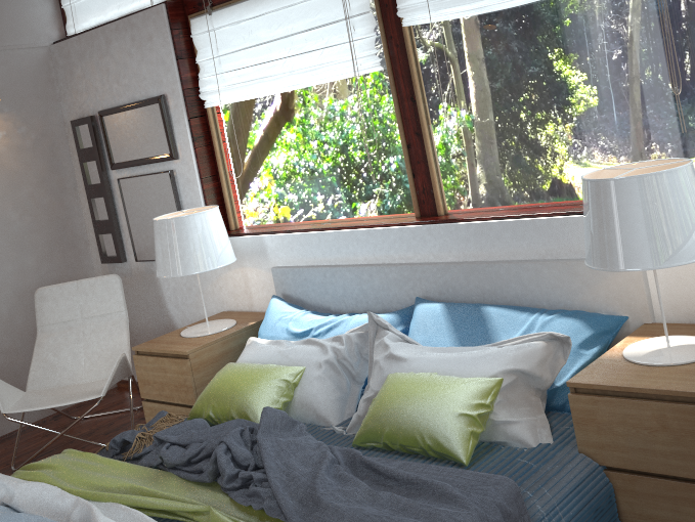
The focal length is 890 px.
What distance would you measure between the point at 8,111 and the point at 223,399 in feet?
8.50

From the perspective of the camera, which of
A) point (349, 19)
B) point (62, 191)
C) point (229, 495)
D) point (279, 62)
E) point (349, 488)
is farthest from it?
point (62, 191)

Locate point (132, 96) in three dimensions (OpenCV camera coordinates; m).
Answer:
(-1.22, -0.92, 4.92)

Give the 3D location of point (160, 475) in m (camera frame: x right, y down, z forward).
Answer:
(-0.63, 0.71, 3.09)

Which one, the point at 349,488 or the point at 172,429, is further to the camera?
the point at 172,429

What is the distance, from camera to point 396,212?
409 centimetres

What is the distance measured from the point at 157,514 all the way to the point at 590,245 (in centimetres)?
158

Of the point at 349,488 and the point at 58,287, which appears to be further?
the point at 58,287

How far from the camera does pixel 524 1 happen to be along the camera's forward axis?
3.38m

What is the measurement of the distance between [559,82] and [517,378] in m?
1.14

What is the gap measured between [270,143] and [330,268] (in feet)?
2.49

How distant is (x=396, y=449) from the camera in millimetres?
3071

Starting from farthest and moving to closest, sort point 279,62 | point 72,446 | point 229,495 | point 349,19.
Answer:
point 72,446, point 279,62, point 349,19, point 229,495

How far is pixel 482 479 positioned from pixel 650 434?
53 centimetres

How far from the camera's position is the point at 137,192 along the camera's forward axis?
504 centimetres

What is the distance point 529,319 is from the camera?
11.2 feet

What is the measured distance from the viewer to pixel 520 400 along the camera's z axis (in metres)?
3.11

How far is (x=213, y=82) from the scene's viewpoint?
4595 mm

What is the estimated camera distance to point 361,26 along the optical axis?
12.8 ft

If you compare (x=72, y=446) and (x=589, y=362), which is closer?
(x=589, y=362)

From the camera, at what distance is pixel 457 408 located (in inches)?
117

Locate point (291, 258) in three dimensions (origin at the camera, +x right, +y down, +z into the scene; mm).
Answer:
(-277, -16, 4413)

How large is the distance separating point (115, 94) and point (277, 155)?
3.94 feet
